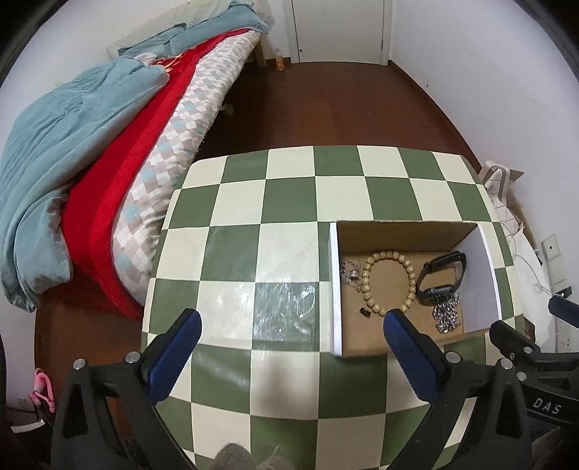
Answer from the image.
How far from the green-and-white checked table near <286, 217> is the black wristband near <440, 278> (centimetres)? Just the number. 22
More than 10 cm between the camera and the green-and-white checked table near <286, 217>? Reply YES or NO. YES
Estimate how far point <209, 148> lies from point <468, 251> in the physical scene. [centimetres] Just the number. 122
